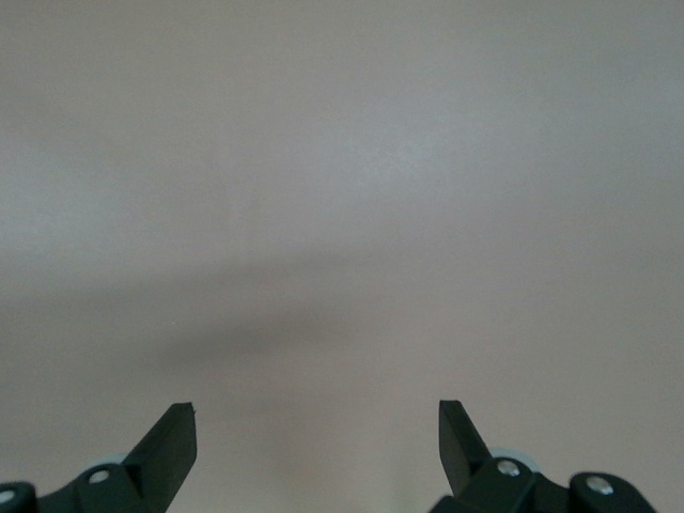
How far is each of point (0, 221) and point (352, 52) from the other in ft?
1.871

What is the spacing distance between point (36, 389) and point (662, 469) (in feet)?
3.298

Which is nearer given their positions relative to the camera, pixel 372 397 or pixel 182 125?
pixel 182 125

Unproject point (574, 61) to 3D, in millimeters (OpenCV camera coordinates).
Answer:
(321, -275, 572)

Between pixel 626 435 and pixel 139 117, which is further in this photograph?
pixel 626 435

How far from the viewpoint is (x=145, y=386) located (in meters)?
0.644

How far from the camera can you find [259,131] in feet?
1.929

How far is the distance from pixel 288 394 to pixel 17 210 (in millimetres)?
488

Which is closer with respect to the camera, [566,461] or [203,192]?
[203,192]

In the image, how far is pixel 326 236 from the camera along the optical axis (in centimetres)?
61.2

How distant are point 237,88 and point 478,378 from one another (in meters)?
0.560

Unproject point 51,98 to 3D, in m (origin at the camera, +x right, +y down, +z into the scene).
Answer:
(-0.416, -0.226, 0.581)

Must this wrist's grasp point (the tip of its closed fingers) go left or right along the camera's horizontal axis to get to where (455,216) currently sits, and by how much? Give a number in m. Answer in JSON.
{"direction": "right", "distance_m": 0.174}

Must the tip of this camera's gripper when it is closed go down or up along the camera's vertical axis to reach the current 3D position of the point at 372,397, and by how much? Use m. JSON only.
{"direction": "down", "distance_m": 0.158}

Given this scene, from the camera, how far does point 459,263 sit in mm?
616

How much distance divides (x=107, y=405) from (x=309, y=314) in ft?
1.164

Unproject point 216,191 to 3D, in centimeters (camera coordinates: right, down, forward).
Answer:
(-18.6, -9.6, 60.0)

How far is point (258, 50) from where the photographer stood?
572 mm

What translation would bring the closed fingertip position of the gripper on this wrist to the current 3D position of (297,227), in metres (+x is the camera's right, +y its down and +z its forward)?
(-0.058, -0.105, 0.446)

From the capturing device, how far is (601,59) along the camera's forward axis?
572mm

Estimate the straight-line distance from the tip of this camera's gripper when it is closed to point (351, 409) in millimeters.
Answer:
518

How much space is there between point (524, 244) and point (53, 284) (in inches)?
27.90

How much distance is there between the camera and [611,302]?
62.3 cm

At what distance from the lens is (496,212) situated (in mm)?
604

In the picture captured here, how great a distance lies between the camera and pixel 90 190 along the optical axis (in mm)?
600
